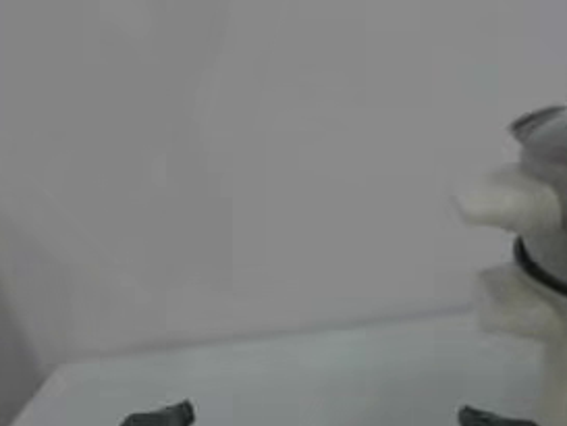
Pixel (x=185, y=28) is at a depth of 25 inches.
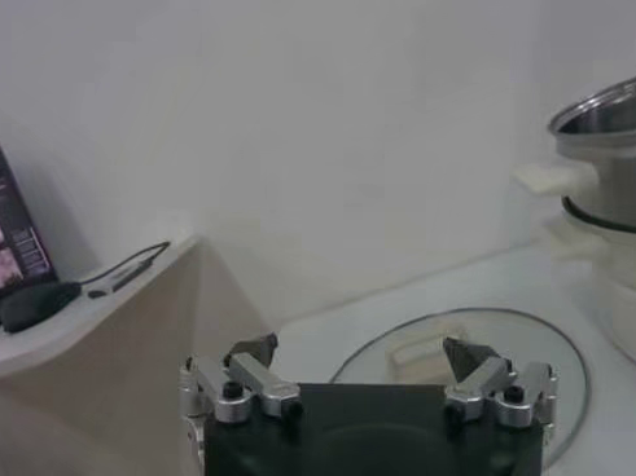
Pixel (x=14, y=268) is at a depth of 29 inches.
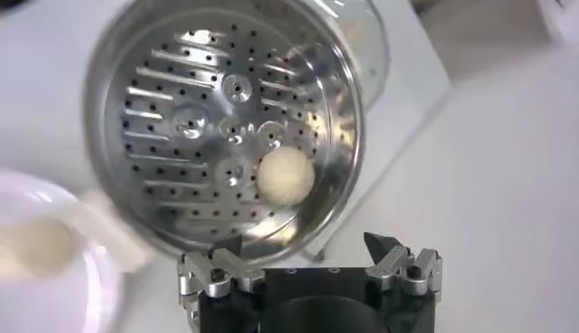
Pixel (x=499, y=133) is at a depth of 21 inches.
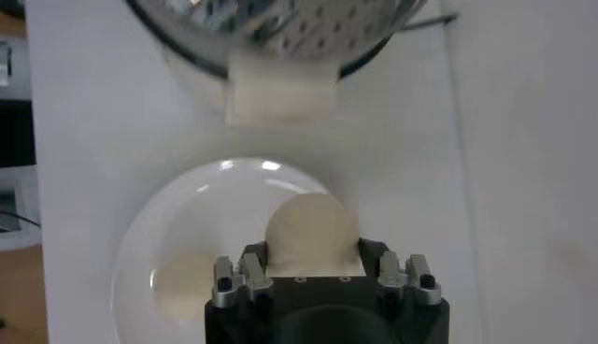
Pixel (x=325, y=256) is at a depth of 8 inches.
